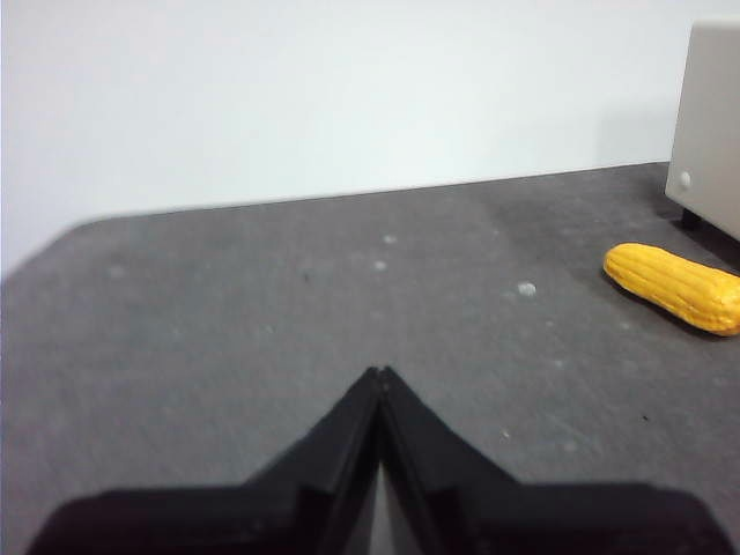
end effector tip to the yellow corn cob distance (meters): 0.337
